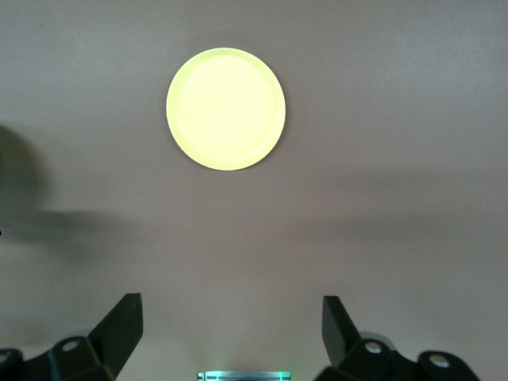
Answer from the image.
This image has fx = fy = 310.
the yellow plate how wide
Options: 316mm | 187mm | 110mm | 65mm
187mm
